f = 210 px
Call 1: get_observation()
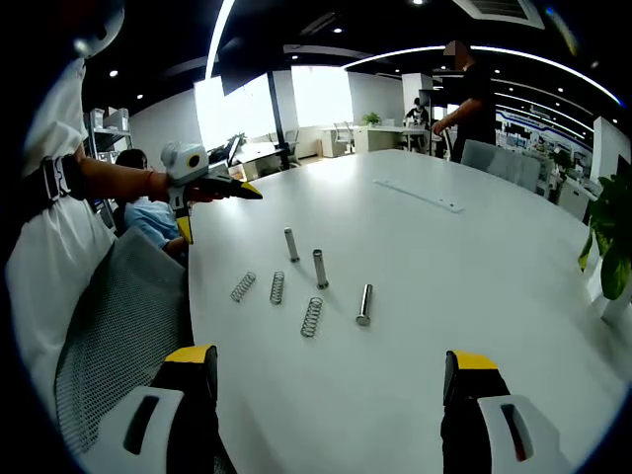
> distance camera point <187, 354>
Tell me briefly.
Estimated at 0.06 metres.
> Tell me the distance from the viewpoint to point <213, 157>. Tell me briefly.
2.02 metres, roughly.
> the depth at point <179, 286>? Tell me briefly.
0.32 metres from the camera.
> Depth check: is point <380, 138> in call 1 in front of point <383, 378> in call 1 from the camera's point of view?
No
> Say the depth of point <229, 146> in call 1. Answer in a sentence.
Its depth is about 2.16 metres.
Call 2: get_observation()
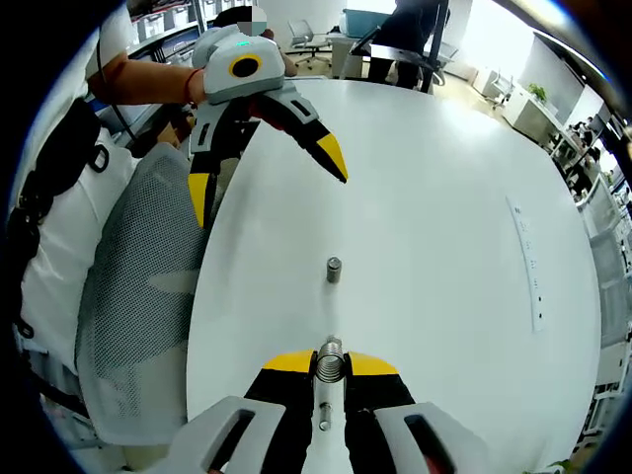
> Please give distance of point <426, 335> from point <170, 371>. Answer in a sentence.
I'd say 0.37 metres.
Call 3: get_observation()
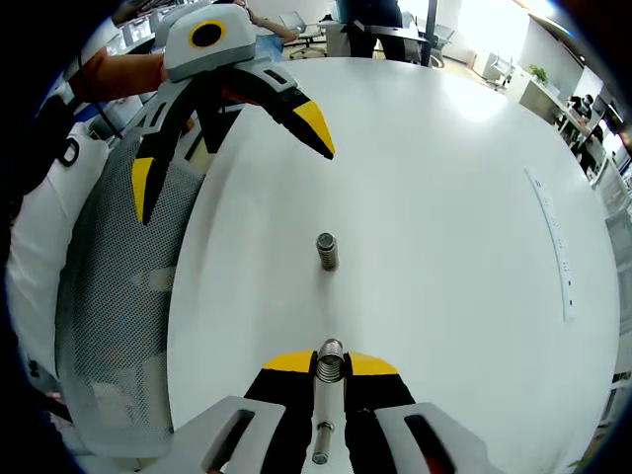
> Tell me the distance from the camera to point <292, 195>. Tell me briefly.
Approximately 0.24 metres.
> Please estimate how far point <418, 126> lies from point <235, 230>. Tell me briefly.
0.32 metres or so.
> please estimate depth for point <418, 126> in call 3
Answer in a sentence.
Its depth is about 0.28 metres.
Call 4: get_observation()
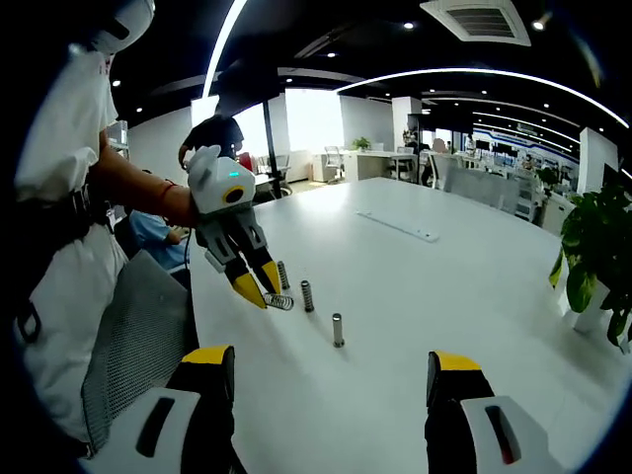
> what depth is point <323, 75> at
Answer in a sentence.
That's 3.40 metres.
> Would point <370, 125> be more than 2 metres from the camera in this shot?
Yes
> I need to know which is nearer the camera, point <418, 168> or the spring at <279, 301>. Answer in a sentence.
It's the spring at <279, 301>.
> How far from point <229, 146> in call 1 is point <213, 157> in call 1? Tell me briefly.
About 0.28 metres apart.
